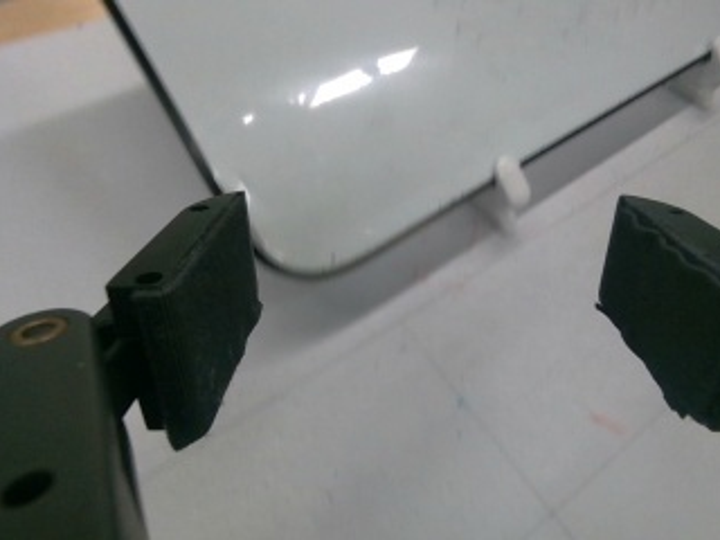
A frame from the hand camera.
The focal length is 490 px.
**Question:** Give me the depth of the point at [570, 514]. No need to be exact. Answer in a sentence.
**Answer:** In camera coordinates, the point at [570, 514] has a depth of 17 cm.

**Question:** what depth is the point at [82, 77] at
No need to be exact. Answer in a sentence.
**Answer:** Along the camera's viewing axis, the point at [82, 77] is 30 cm out.

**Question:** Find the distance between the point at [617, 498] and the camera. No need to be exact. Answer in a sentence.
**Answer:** The point at [617, 498] appears at a camera distance of 17 cm.

